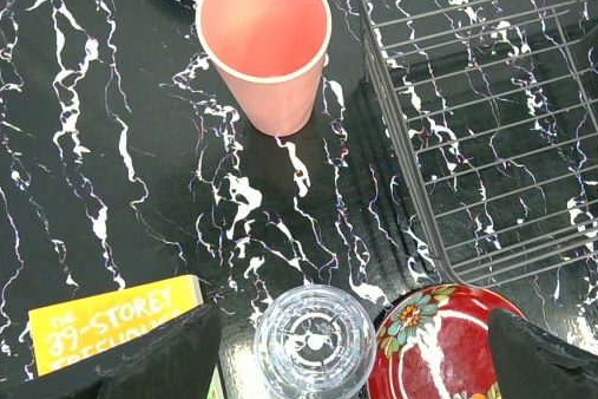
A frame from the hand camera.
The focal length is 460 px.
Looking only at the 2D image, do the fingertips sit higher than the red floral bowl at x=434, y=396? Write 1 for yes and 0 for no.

1.

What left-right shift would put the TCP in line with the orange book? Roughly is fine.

I'd say 23 centimeters to the left.

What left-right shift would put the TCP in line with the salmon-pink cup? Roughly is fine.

I'd say 7 centimeters to the left.

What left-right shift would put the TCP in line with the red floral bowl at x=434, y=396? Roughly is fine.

I'd say 6 centimeters to the right.

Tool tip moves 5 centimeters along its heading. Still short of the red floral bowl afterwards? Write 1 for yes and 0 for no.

1

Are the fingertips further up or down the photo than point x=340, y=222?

The fingertips are further down in the photo.

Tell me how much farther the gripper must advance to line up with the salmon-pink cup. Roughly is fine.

Looks like 28 centimeters.

